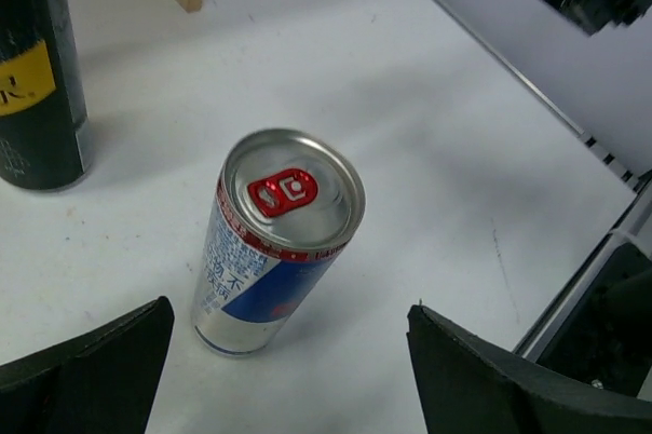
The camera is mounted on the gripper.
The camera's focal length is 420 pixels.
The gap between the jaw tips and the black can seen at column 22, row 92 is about 16.1 centimetres.
